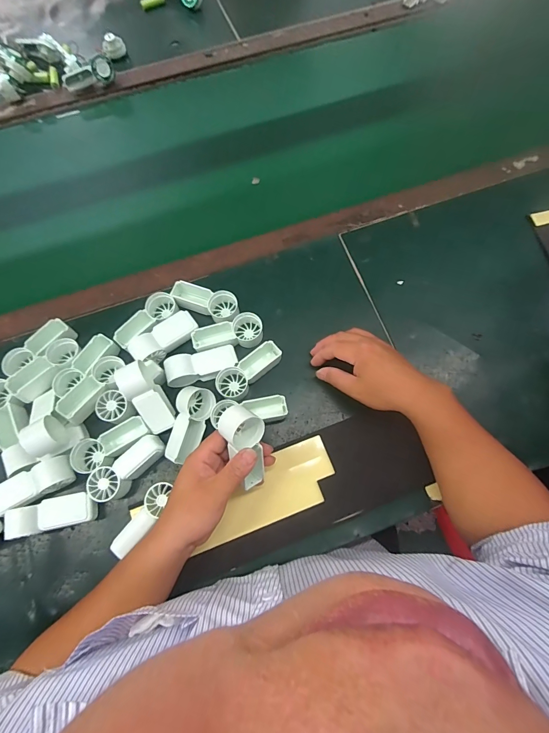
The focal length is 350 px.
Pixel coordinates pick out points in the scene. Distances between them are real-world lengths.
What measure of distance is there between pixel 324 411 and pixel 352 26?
787 mm

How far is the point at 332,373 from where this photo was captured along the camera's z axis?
0.434 m

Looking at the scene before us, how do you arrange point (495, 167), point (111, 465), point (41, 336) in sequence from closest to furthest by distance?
point (111, 465)
point (41, 336)
point (495, 167)

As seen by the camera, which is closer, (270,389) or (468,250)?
(270,389)

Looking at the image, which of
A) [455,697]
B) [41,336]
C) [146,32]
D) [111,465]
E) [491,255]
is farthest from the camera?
[146,32]

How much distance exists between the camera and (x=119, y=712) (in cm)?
8.2

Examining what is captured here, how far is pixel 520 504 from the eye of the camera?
355 mm

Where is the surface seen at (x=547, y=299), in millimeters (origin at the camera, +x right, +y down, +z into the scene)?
(385, -95, 493)

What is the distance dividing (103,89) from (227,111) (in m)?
0.237

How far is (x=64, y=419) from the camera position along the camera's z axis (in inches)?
16.89

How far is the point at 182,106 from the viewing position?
656 millimetres

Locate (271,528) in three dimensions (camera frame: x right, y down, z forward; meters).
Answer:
(-0.003, 0.191, 0.412)

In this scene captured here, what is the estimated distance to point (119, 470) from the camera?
412mm

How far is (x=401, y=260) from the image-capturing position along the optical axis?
0.522 meters

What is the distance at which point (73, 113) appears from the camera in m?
0.670

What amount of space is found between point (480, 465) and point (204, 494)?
0.295 meters

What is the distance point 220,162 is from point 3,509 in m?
0.621

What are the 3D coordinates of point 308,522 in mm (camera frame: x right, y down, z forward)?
(41, 186, 417)

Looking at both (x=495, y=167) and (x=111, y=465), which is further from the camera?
(x=495, y=167)

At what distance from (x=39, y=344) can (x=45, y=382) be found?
54 mm

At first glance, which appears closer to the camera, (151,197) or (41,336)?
(41,336)

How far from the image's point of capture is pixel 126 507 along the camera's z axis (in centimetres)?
43.2

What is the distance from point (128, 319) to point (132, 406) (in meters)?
0.118
